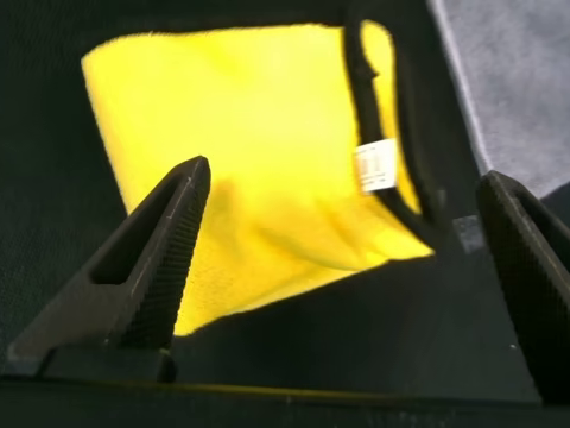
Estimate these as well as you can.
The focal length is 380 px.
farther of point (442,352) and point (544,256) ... point (442,352)
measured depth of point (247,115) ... 19 cm
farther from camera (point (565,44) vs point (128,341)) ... point (565,44)
